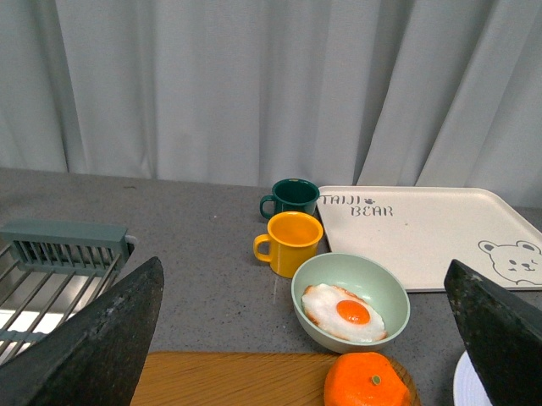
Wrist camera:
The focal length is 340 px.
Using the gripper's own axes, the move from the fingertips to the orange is 69 mm to the right, 205 mm down and 98 mm forward.
